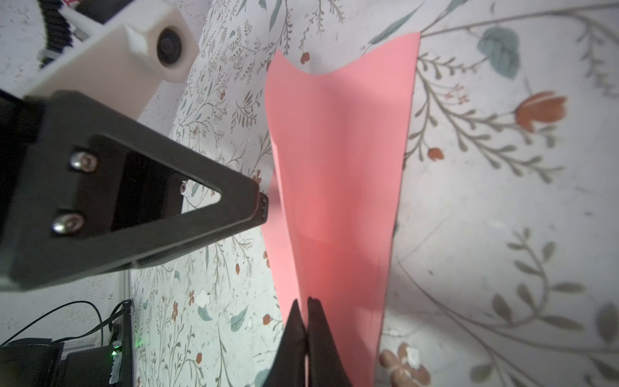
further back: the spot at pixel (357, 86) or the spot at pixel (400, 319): spot at pixel (357, 86)
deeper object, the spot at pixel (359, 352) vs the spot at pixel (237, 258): spot at pixel (237, 258)
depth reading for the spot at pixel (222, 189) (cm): 9.0
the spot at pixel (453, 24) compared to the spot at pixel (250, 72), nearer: spot at pixel (453, 24)
